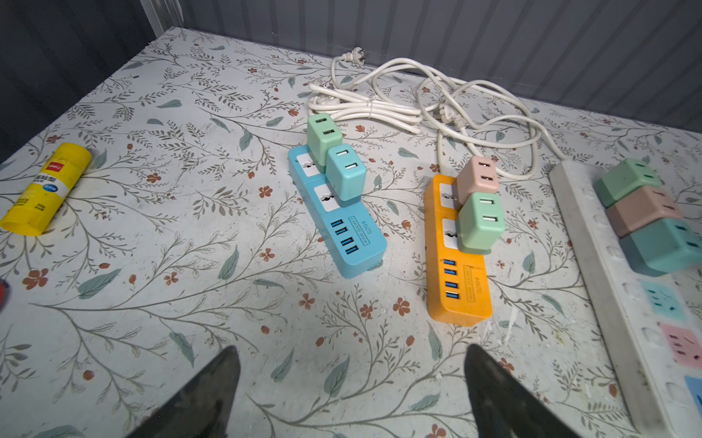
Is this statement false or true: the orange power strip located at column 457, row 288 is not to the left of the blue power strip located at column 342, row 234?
true

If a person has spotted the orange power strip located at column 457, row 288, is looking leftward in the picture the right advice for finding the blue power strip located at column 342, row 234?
yes

